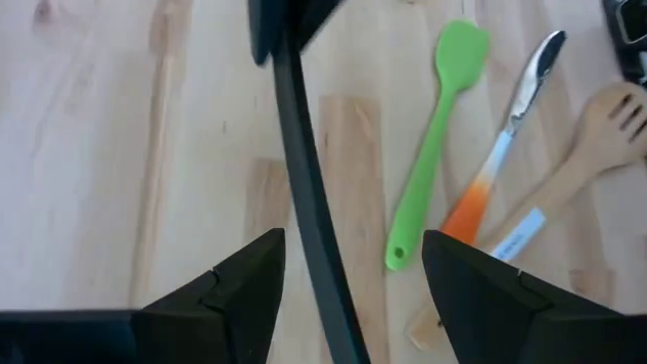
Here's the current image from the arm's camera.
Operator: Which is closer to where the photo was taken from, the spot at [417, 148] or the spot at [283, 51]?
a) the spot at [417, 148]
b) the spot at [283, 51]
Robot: b
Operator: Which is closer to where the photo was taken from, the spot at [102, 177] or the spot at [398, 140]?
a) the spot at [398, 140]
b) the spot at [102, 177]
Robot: b
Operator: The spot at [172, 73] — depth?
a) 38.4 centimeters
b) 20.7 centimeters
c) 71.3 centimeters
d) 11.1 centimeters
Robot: b
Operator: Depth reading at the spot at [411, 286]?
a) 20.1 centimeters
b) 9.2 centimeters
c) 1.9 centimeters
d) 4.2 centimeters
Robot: a
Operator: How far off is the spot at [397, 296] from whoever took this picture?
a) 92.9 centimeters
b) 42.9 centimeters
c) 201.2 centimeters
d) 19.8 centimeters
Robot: d
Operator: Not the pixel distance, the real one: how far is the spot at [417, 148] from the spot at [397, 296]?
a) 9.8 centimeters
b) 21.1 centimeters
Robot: a
